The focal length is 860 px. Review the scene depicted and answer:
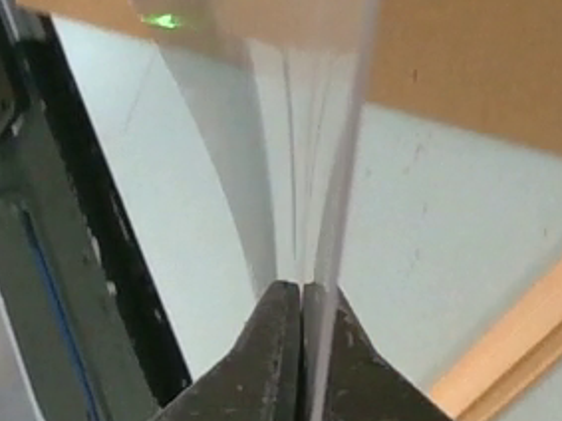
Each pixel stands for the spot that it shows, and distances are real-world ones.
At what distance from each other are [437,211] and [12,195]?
0.33 meters

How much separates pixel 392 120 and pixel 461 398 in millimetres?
109

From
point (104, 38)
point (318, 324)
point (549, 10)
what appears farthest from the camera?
point (104, 38)

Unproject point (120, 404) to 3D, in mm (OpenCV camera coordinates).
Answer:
(-90, 109, 486)

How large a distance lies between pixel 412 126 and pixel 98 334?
252mm

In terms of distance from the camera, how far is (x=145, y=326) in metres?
0.47

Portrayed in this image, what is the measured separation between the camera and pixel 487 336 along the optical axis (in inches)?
11.84

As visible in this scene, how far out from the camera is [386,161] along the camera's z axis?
0.34 m

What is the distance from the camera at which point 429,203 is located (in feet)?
1.07

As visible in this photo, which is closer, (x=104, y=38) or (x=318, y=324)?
(x=318, y=324)

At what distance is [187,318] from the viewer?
44.2 centimetres

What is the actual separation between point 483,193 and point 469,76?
4.2cm

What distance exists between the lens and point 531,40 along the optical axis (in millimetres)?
286

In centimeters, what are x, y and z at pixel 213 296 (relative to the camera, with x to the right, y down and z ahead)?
(-3.3, 4.3, 42.6)

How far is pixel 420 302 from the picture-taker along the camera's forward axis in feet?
1.09

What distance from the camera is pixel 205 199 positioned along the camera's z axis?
422 millimetres

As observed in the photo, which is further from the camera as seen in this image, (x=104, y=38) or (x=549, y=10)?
(x=104, y=38)

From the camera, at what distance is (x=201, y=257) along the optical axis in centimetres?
43.0

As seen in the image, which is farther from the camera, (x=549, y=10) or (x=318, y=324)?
(x=549, y=10)

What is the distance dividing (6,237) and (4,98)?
0.09m

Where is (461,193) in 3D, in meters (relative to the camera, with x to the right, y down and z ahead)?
(0.067, -0.006, 0.315)

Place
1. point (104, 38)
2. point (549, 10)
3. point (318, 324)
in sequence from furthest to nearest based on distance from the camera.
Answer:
point (104, 38) > point (549, 10) > point (318, 324)

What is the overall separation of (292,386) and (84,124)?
42.9cm
